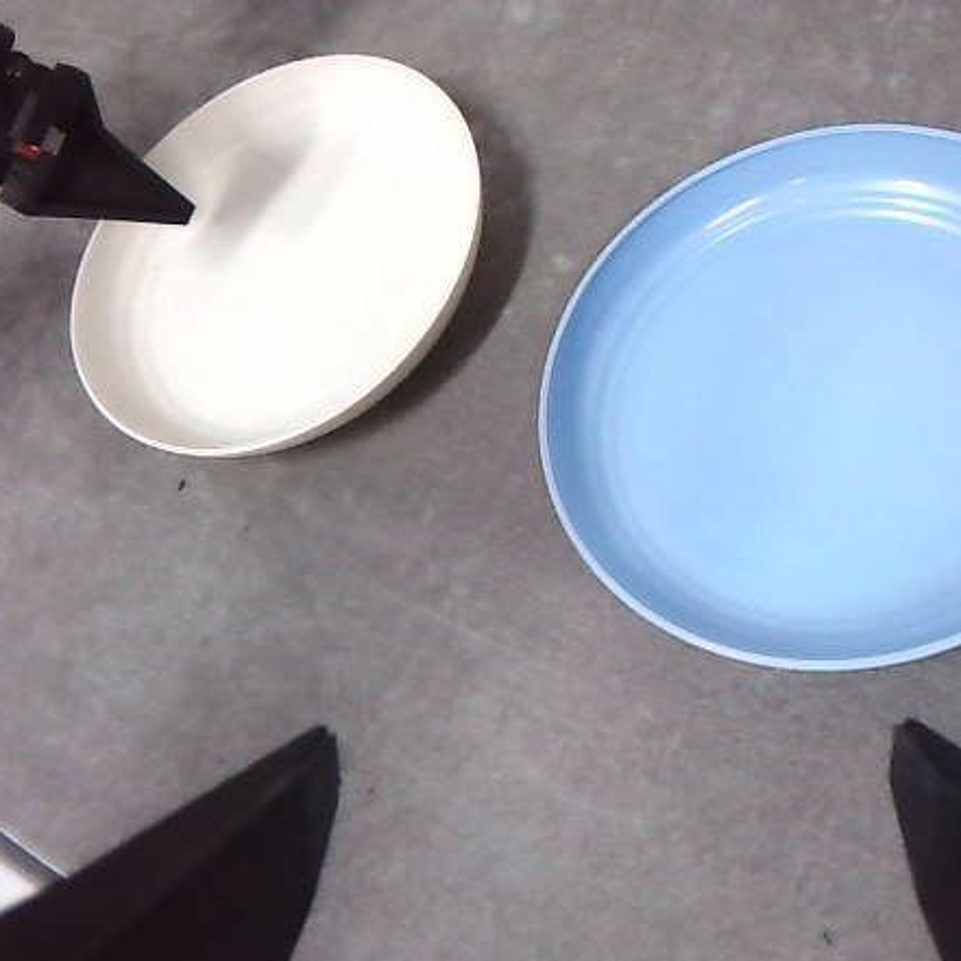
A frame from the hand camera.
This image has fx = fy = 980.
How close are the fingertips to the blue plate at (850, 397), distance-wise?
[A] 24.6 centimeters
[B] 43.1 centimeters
[A]
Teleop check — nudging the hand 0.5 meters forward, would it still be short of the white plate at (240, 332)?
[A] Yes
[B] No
[B]
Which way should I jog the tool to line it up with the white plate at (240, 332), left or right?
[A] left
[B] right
[A]
